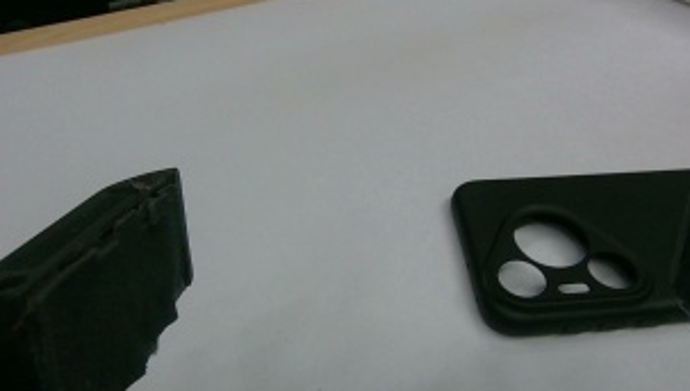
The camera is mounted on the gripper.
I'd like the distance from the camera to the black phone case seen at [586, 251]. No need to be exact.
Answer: 191 mm
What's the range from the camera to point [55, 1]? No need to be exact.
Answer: 1566 mm
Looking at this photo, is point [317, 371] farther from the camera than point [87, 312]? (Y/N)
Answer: Y
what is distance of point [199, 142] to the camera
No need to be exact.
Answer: 271 mm
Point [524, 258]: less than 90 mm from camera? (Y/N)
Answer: N
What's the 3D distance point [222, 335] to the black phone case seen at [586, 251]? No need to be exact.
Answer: 143 mm
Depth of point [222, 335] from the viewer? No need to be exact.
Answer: 183 mm
